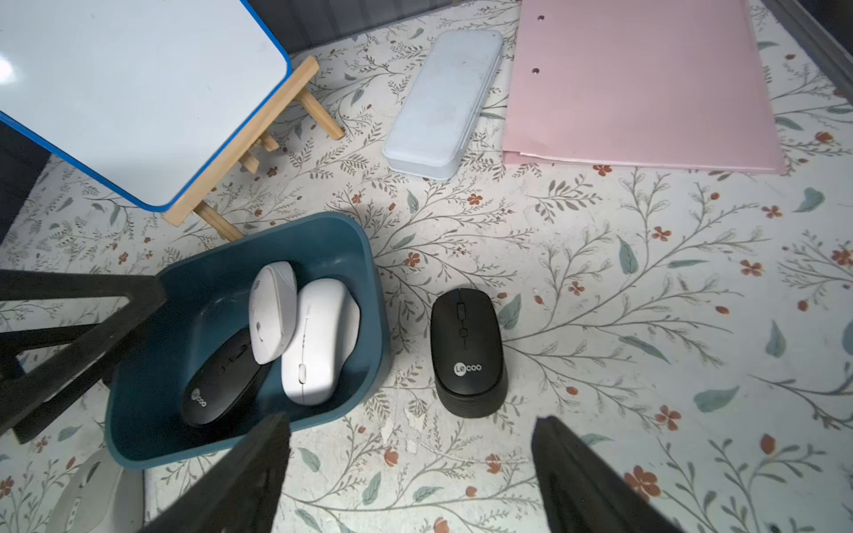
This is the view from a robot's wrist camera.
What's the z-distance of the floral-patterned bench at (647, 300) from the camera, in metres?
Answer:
0.248 metres.
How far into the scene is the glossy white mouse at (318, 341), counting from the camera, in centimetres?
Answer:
26.7 centimetres.
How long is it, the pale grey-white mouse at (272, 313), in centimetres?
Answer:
8.6 centimetres.
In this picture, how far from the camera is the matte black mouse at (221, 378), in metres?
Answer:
0.278 metres.
